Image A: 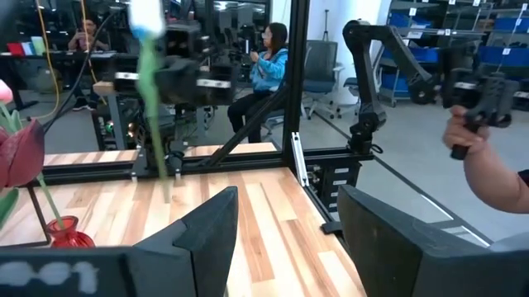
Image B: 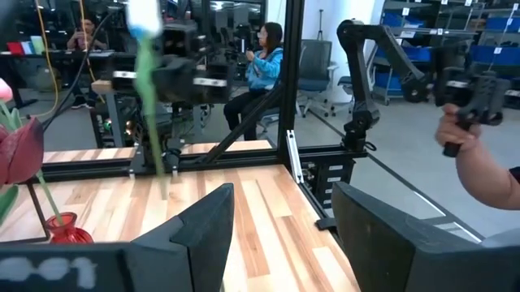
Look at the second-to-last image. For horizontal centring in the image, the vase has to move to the right.
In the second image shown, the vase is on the left.
